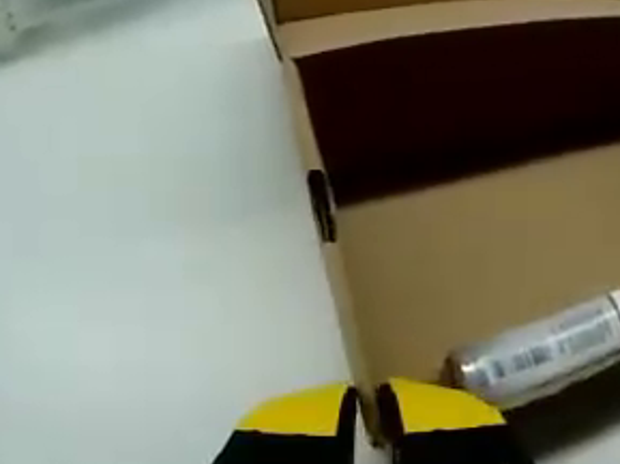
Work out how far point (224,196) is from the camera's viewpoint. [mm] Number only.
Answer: 263
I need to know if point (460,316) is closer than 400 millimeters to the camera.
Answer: Yes.
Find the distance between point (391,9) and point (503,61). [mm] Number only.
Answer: 142
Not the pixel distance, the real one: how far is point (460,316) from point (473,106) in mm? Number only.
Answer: 109
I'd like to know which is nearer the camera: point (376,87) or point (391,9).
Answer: point (376,87)
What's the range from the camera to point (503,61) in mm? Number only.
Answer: 197
